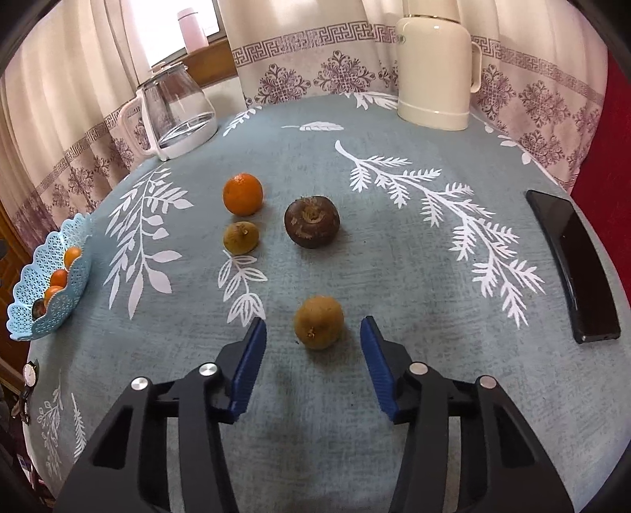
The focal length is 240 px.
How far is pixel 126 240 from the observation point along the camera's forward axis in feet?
0.798

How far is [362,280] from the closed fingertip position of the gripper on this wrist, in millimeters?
45

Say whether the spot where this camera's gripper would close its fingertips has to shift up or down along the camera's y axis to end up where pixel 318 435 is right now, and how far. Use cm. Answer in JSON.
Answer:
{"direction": "down", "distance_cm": 4.9}

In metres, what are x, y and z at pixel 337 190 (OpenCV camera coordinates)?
(0.022, -0.064, 0.217)

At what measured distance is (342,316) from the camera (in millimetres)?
126

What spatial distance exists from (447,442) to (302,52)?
65.2 centimetres

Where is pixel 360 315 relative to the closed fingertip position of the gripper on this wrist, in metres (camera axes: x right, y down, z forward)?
(0.026, -0.004, 0.009)

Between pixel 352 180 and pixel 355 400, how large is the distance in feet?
0.614

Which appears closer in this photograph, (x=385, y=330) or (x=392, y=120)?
(x=385, y=330)

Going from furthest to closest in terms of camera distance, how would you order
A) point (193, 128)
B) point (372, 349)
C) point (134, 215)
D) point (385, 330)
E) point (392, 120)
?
point (193, 128) → point (392, 120) → point (134, 215) → point (385, 330) → point (372, 349)

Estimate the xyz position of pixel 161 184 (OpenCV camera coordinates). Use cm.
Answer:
(-24.1, -11.8, 31.5)

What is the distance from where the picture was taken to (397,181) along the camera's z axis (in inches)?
8.36

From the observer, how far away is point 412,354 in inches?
4.58

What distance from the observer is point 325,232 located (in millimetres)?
167

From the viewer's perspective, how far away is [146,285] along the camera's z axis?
18.6cm

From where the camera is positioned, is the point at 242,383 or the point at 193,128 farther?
the point at 193,128

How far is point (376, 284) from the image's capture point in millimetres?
149

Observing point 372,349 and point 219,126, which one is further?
point 219,126

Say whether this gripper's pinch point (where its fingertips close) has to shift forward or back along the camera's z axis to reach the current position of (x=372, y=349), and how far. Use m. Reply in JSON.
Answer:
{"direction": "back", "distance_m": 0.035}

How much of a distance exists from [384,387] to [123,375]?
0.600 ft

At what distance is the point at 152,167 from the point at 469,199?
0.543 meters

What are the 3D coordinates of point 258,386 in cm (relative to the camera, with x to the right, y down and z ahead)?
(-3.0, 7.0, 11.9)

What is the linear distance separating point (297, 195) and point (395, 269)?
119 mm

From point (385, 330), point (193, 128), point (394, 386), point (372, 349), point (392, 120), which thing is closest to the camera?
point (394, 386)

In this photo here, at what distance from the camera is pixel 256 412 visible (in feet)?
0.355

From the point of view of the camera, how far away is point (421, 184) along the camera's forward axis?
20.6 centimetres

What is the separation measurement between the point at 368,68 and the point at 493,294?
53.4 centimetres
